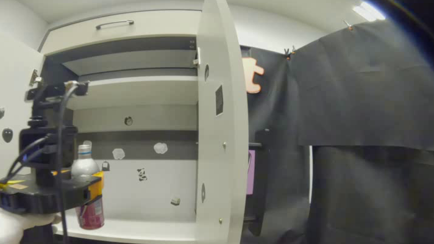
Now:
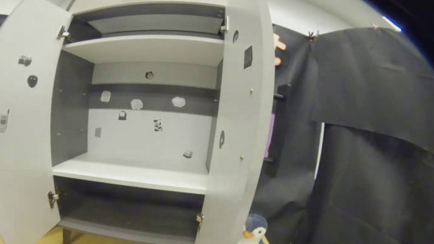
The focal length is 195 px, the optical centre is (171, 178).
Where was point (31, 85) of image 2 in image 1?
[6, 139]
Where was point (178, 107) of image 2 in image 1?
[160, 154]
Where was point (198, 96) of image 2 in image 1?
[179, 140]
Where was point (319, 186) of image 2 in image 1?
[315, 210]
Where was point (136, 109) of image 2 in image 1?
[119, 159]
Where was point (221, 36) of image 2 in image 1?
[195, 71]
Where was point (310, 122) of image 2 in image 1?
[297, 147]
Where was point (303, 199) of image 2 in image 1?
[301, 226]
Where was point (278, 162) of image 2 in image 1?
[267, 194]
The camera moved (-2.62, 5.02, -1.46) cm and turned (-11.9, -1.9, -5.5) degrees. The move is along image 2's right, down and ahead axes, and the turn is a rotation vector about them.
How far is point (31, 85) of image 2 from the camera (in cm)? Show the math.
Same point in image 1: (6, 139)
Lens distortion: too large to triangulate
Estimated depth ≈ 32.8 cm
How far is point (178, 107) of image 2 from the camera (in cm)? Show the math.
Same point in image 1: (160, 154)
Lens distortion: too large to triangulate
Estimated depth ≈ 67.1 cm
